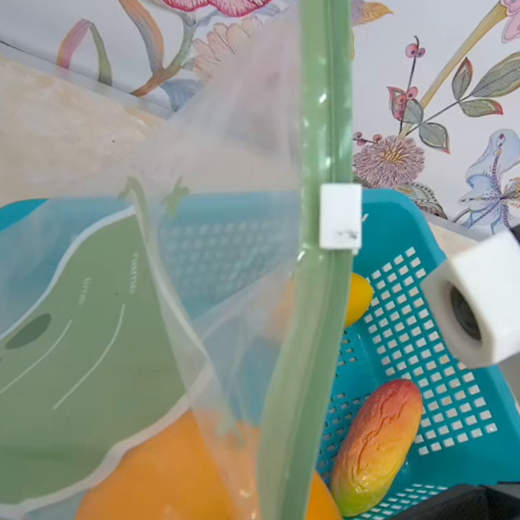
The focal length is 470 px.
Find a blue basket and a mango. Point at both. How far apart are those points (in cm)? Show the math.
Blue basket: at (474, 441), depth ≈ 39.3 cm
Mango: at (386, 424), depth ≈ 37.4 cm
Offset in the image plane ≈ 8.1 cm
Depth offset = 39.3 - 37.4 = 1.9 cm
Total distance = √(offset in the image plane² + depth offset²) = √(8.1² + 1.9²) = 8.3 cm
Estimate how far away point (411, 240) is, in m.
0.423
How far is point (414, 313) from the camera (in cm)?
42.5
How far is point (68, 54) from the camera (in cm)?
44.0
